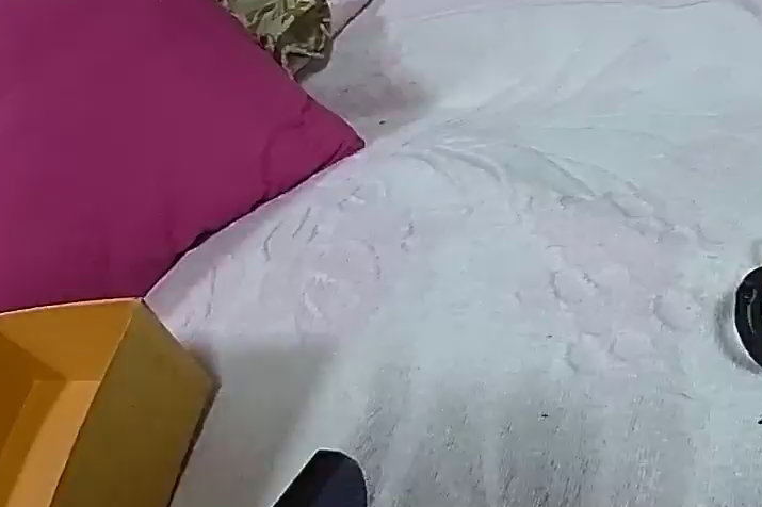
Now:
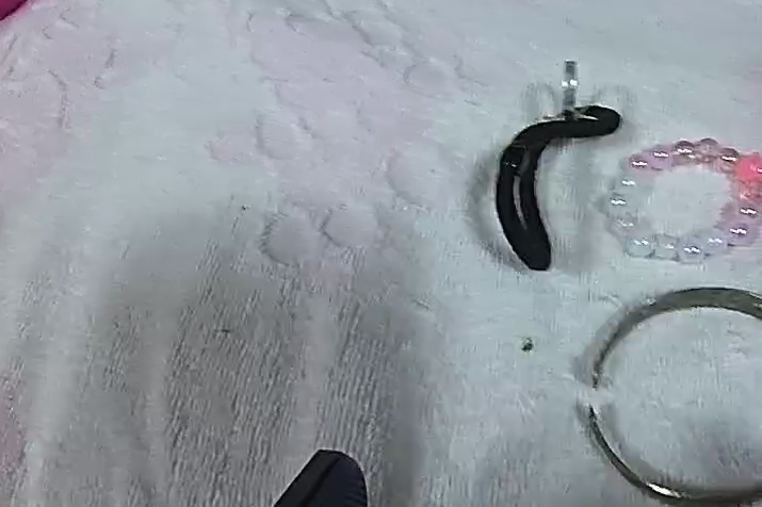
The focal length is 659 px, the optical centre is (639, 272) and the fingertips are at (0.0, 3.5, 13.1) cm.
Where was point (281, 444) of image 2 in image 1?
[590, 486]
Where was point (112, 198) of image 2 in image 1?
[435, 330]
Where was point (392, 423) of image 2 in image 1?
[668, 470]
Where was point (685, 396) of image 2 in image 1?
out of view
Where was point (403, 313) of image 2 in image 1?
[673, 402]
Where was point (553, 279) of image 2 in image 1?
out of view
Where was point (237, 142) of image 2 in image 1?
[537, 292]
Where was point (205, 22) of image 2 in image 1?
[491, 203]
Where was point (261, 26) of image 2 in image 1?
[541, 206]
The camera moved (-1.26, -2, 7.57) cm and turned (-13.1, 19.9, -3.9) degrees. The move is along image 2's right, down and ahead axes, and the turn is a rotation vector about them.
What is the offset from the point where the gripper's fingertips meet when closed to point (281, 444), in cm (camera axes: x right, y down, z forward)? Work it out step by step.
Match in image 1: (590, 486)
Lens distortion: too large to triangulate
Estimated depth ≈ 13.5 cm
Right of the camera ≈ -8.4 cm
Down from the camera ≈ 4.1 cm
Offset = (right, down, depth) - fingertips = (-8.4, 4.1, 13.5) - (0.0, 3.5, 13.1) = (-8.4, 0.6, 0.4) cm
Between the fingers? no
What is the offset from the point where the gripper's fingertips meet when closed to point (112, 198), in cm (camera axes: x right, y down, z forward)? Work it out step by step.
Match in image 1: (435, 330)
Lens distortion: too large to triangulate
Estimated depth ≈ 16.1 cm
Right of the camera ≈ -17.0 cm
Down from the camera ≈ -2.4 cm
Offset = (right, down, depth) - fingertips = (-17.0, -2.4, 16.1) - (0.0, 3.5, 13.1) = (-17.0, -5.9, 3.0) cm
Between the fingers? no
